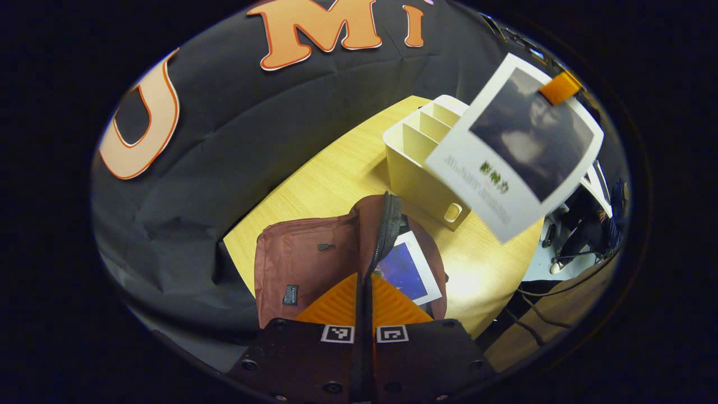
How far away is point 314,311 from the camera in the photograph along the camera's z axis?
85 millimetres

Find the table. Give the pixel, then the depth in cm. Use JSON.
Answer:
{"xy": [336, 169], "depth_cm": 56.7}

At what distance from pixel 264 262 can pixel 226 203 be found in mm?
238

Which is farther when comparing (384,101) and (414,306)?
(384,101)

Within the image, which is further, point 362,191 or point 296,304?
point 362,191

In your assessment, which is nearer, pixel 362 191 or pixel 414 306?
pixel 414 306

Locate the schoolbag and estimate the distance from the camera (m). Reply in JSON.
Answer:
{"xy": [314, 261], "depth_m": 0.330}

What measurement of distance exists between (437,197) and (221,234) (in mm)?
647

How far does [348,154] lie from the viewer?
59.5cm

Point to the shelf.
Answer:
[418,163]

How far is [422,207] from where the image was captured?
0.44 m

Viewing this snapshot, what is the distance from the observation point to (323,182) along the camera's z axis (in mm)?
546

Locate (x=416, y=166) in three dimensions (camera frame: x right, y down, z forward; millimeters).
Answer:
(112, -83, 324)

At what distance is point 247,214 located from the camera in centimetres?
52.4

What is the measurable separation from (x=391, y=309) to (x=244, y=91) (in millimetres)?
440

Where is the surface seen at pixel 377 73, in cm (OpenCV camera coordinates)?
(6.8, -52.3, 46.7)

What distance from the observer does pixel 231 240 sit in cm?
48.5

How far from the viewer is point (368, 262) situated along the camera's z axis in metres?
0.14

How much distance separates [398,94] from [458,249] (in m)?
0.79

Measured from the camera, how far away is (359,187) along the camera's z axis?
1.700ft
